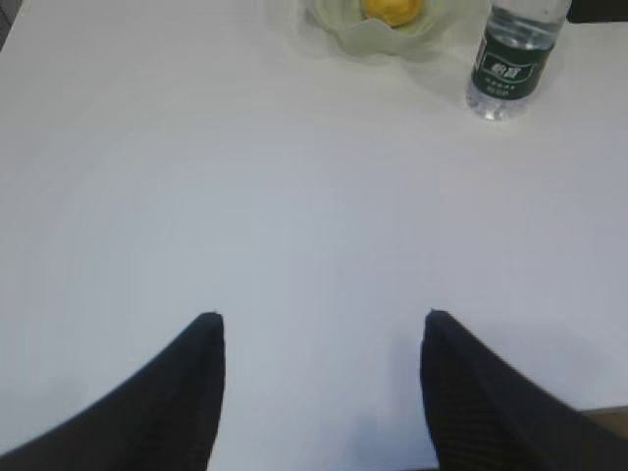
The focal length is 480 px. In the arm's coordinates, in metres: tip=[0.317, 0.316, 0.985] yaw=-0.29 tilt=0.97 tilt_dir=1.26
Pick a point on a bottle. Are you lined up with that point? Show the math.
Bottle: pixel (522, 31)
Going straight down, the gripper lands at: (309, 468)
Offset right in the picture: about 0.165 m
Offset up in the picture: about 0.304 m
Picture right, in the arm's axes = (cos(yaw), sin(yaw)) = (cos(-0.29), sin(-0.29)) = (0.958, -0.286)
Picture up, in the arm's axes = (-sin(yaw), cos(yaw)) = (0.286, 0.958)
Move = offset right * picture right + offset up * picture up = 0.165 * (0.958, -0.286) + 0.304 * (0.286, 0.958) = (0.245, 0.244) m
Goal = tip + move = (0.317, 0.316) + (0.245, 0.244) = (0.562, 0.560) m
Distance to move = sqrt(0.245^2 + 0.244^2) = 0.346 m
Lined up (within 0.02 m)? 0.346 >= 0.02, so no
